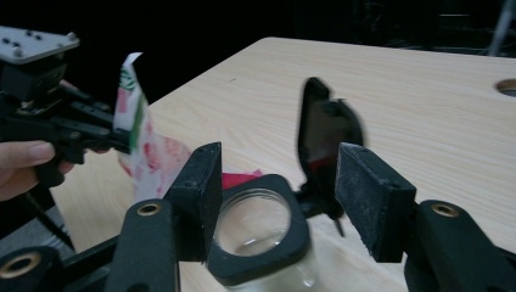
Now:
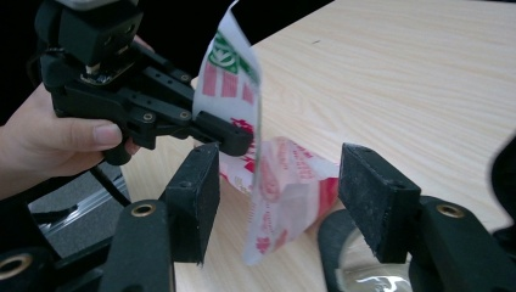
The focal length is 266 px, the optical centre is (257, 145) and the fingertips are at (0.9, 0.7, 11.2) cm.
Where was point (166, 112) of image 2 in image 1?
[89, 130]
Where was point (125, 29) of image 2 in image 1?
[53, 75]
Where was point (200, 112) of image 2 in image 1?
[116, 129]
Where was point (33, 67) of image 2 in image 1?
out of view
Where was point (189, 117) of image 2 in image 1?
[108, 132]
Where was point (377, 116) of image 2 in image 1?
[275, 133]
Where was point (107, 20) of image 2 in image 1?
[39, 69]
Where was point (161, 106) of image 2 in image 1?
[85, 127]
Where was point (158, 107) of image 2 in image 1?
[83, 128]
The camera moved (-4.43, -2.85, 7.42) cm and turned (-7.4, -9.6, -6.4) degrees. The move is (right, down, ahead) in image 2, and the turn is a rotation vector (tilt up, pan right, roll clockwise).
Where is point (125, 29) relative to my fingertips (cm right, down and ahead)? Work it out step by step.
In image 1: (53, 75)
Lens distortion: small
Corrected for the turn = (53, 75) rotated by (7.4, 9.6, 6.4) degrees = (119, 27)
Shift in x = 119 − 125 = -6 px, too small to triangulate
Depth ≈ 16.2 cm
Right of the camera = (x − centre x) × depth ÷ focal length = (125 − 257) × 16.2 ÷ 266 = -8.0 cm
Down from the camera = (y − centre y) × depth ÷ focal length = (29 − 145) × 16.2 ÷ 266 = -7.1 cm
Offset = (right, down, depth) − fingertips = (-8.0, -7.1, 16.2) − (0.9, 0.7, 11.2) = (-8.9, -7.8, 5.0) cm
Is that point where the fingertips would close? no
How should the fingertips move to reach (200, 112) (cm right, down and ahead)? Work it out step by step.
In image 1: (116, 129)
Lens distortion: small
Corrected for the turn = (116, 129) rotated by (7.4, 9.6, 6.4) degrees = (171, 84)
Shift in x = 171 − 200 = -29 px
Pixels from centre = 171 − 257 = -86 px
Depth = (focal length × move right − pixels from centre × move ahead) ÷ shift = (266 × (-4.43) − (-86) × 7.42) ÷ (-29) = (-1178.38 − (-638.12)) ÷ (-29) = -540.26 ÷ (-29) = 18.6 cm
Right of the camera = (x − centre x) × depth ÷ focal length = (200 − 257) × 18.6 ÷ 266 = -4.0 cm
Down from the camera = (y − centre y) × depth ÷ focal length = (112 − 145) × 18.6 ÷ 266 = -2.3 cm
Offset = (right, down, depth) − fingertips = (-4.0, -2.3, 18.6) − (0.9, 0.7, 11.2) = (-4.9, -3.0, 7.4) cm
Is that point where the fingertips would close? no
